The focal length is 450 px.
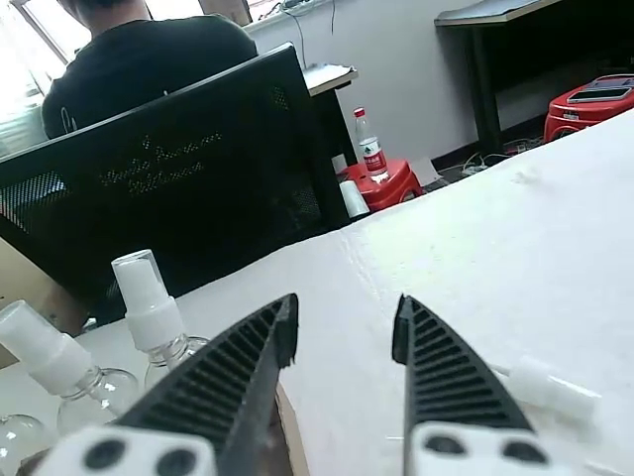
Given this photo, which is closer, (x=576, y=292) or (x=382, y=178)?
(x=576, y=292)

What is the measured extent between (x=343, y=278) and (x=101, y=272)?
16.19 inches

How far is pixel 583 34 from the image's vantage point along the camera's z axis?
1.716 m

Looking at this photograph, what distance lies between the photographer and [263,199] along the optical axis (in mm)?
617

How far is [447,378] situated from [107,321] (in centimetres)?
69.2

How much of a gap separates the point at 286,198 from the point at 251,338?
1.712ft

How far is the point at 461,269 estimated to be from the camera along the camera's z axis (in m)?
0.337

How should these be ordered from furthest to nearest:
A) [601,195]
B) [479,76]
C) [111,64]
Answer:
[479,76], [111,64], [601,195]

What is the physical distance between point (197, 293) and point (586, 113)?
1218mm

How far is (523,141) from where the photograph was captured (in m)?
1.774

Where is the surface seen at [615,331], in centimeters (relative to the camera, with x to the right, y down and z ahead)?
(16.1, 5.2, 24.9)

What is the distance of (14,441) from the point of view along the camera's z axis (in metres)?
0.209

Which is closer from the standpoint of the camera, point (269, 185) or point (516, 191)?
point (516, 191)

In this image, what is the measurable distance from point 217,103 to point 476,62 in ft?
4.519

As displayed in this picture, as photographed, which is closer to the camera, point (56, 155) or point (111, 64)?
point (56, 155)

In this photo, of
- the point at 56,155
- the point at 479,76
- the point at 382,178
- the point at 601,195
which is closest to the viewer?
the point at 601,195

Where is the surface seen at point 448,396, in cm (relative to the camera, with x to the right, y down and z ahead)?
(2.4, 3.2, 9.0)

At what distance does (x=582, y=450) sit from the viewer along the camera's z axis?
205mm

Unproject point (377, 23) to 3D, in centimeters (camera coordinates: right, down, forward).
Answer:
(19.4, -80.4, 167.7)

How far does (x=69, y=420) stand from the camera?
0.693ft

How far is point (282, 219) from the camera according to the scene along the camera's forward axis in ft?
2.111

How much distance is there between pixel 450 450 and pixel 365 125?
1.183 m

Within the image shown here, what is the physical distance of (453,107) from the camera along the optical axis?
1863 millimetres
